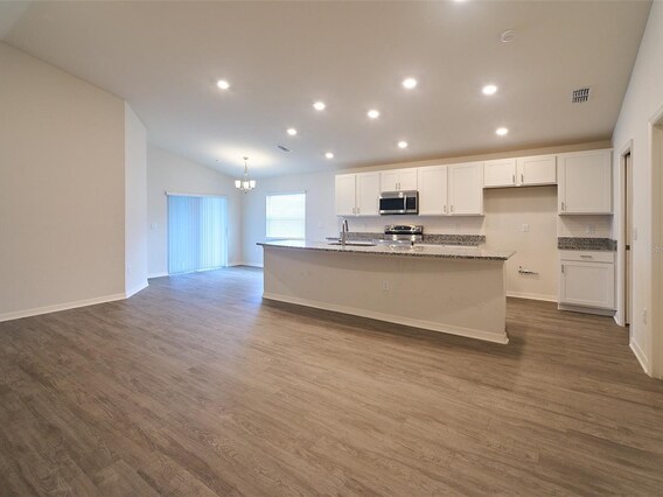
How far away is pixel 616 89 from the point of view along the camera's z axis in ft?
11.8

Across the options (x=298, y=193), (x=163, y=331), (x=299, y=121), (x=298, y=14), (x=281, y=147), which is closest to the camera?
(x=298, y=14)

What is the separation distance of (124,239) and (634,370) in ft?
21.4

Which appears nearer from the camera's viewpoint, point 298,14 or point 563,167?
point 298,14

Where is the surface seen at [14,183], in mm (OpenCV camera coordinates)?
(-4136, -844, 3984)

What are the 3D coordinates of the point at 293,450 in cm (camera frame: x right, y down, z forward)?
(-21, 109, 172)

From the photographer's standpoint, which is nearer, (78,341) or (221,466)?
(221,466)

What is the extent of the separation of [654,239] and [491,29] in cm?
218

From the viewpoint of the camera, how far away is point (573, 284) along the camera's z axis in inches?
178

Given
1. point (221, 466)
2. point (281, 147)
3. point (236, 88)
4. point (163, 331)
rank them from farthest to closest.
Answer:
1. point (281, 147)
2. point (236, 88)
3. point (163, 331)
4. point (221, 466)

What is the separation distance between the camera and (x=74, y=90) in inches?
176

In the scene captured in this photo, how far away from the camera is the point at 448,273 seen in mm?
3629

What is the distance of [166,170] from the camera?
747cm

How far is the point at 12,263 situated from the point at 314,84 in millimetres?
4560

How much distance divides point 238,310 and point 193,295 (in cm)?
142

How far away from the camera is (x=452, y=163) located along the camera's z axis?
19.1 ft

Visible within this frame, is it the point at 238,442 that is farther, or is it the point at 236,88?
the point at 236,88

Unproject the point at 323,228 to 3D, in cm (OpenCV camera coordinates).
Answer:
(-21, -51, 789)

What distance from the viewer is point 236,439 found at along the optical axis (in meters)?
1.80

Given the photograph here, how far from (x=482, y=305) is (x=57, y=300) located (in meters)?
5.59

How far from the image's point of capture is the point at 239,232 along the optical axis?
962 centimetres

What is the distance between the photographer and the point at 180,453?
1.67 m

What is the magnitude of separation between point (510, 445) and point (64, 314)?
524cm
